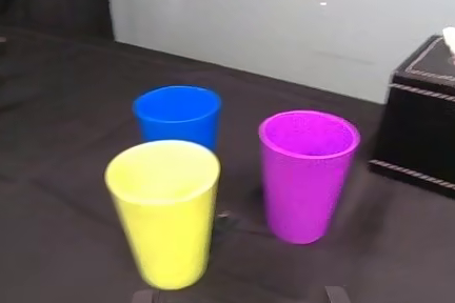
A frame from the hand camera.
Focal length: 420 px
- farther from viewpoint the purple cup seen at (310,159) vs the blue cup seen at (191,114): The blue cup.
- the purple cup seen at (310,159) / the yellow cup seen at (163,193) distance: 10 cm.
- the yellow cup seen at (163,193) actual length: 9 cm.
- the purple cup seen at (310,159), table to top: 8 cm.
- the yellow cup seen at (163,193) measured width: 6 cm.
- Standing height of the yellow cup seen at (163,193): 8 cm.
